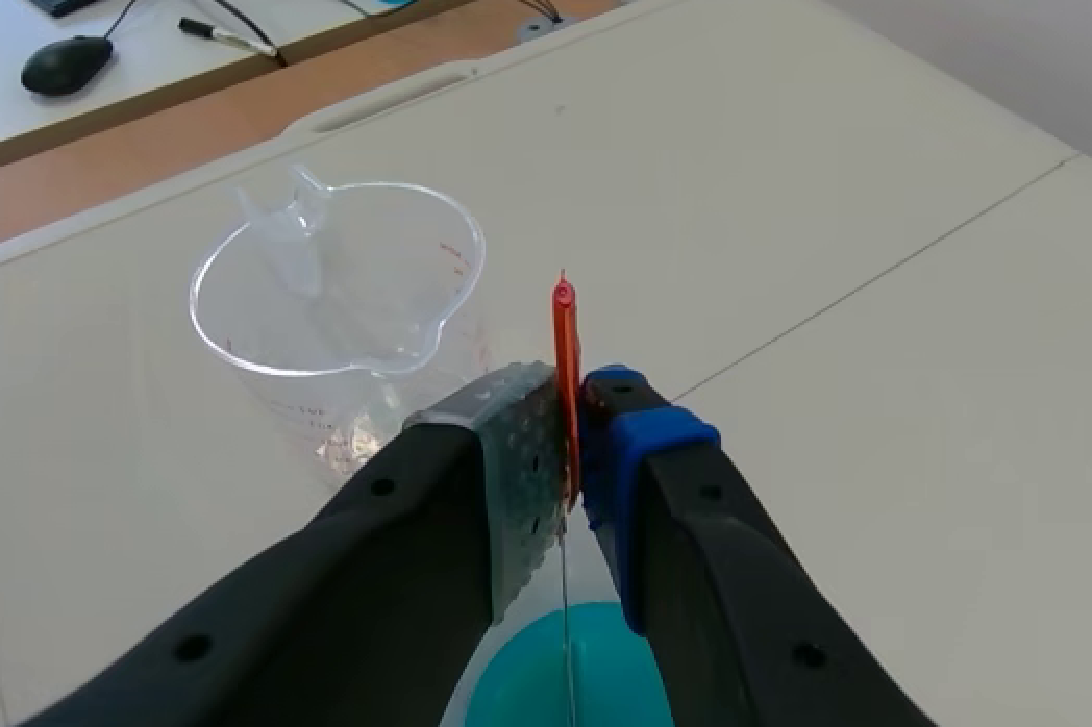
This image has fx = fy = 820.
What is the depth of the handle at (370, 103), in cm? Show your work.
True span ≈ 12.2 cm
Edge pixels: (284, 136), (475, 63)
Apparent span = √((475 - 284)² + (136 - 63)²) = 204 px
Distance = focal length · true span / apparent span = 820 · 12.2 / 204 = 49.0 cm
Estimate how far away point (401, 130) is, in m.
0.45
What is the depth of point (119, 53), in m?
0.89
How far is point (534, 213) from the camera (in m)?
0.42
